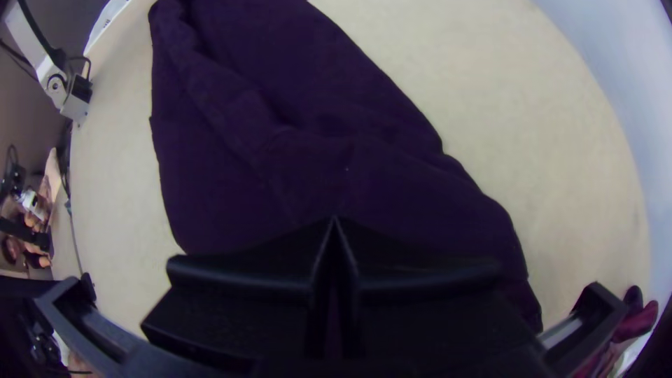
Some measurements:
Q1. Please report the distance between the lens and the shirt @ (x=315, y=169). Give it in millimetres. No need to be exact.
A1. Approximately 141 millimeters.

Q2. Can you tell if pixel (x=467, y=233) is closer to the camera than pixel (x=220, y=117)? (Y/N)
A2. Y.

Q3. I'd like the distance from the camera to pixel (x=344, y=111). Give it in millimetres. No need to be exact.
A3. Approximately 146 millimeters.

